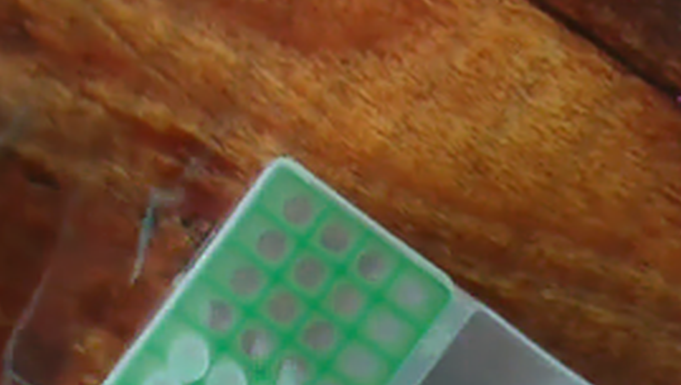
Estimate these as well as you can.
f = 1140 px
### Camera-to-point (16, 201) range? A rough figure will do.
55 cm.

### Is point (274, 24) more remote from the camera than point (312, 358)?
Yes.

### Point (413, 229) or point (317, 234): which one is farther away from the camera?
Point (413, 229).

